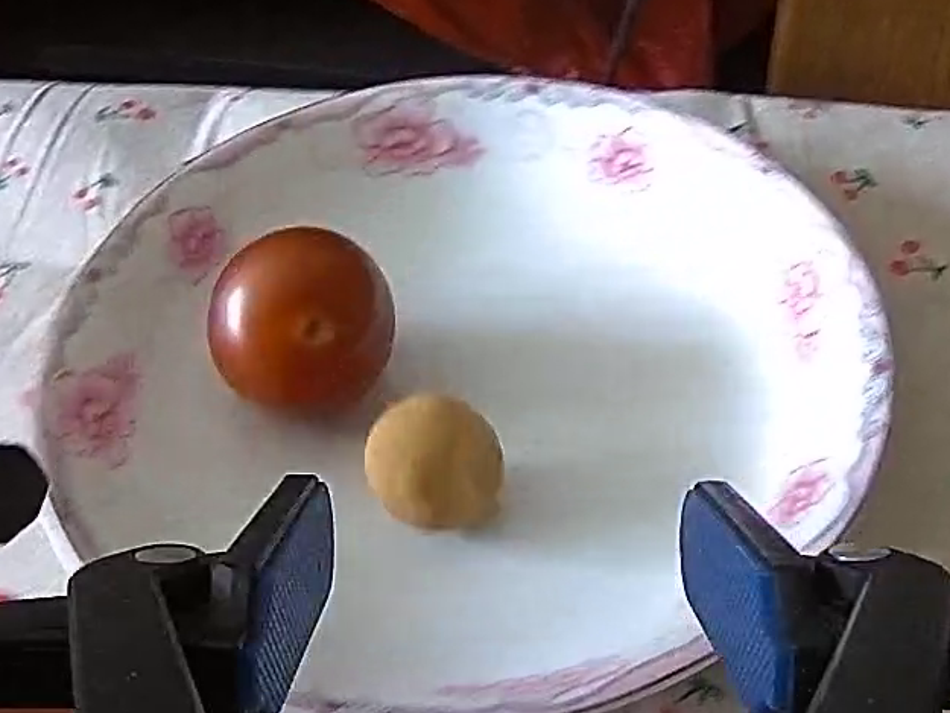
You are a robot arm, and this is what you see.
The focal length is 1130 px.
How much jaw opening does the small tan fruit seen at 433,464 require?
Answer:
About 28 millimetres
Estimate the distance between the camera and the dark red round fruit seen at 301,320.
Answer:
About 234 millimetres
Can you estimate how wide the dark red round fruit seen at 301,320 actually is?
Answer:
About 41 millimetres
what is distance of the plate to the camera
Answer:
About 228 millimetres
